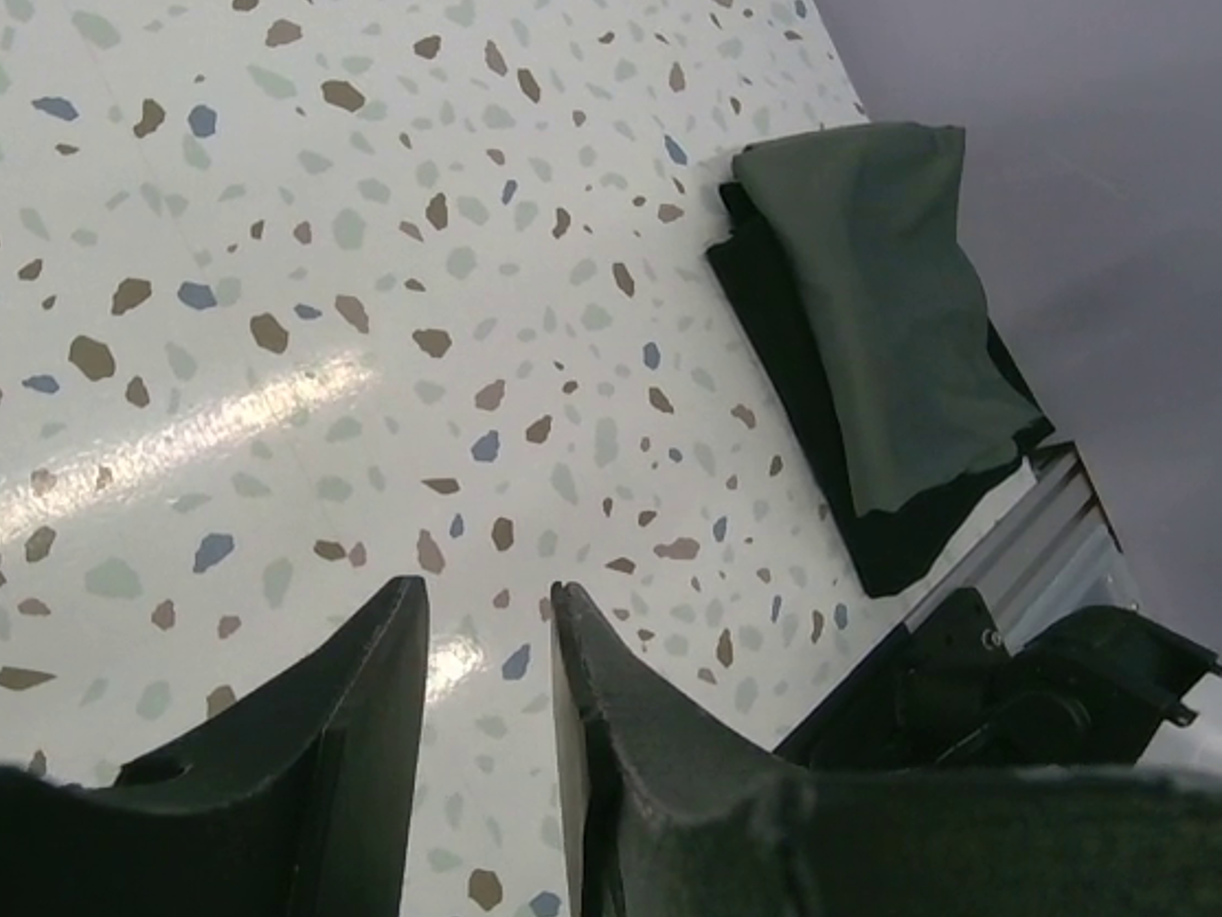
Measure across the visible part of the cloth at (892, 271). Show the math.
Actual size ~ 22.4 cm
Endpoints: (840, 129), (965, 471)
Size in pixels = sqrt((965 - 840)**2 + (471 - 129)**2) = 364 px
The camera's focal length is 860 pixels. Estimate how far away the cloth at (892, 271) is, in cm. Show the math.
Distance from the camera = focal length * actual size / size in pixels = 860 * 22.4 / 364 = 52.9 cm
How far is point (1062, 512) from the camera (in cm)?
65.4
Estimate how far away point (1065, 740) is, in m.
0.395
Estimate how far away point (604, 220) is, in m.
0.480
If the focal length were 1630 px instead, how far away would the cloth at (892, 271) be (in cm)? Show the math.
Distance from the camera = focal length * actual size / size in pixels = 1630 * 22.4 / 364 = 100.3 cm
